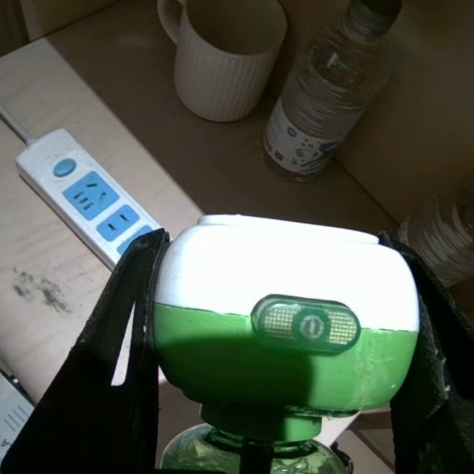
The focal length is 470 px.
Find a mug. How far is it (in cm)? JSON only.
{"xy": [221, 54], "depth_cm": 39.3}
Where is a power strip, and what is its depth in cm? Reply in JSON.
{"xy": [82, 193], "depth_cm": 39.1}
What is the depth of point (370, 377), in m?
0.08
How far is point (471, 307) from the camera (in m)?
0.42
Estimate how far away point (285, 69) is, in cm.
44.9
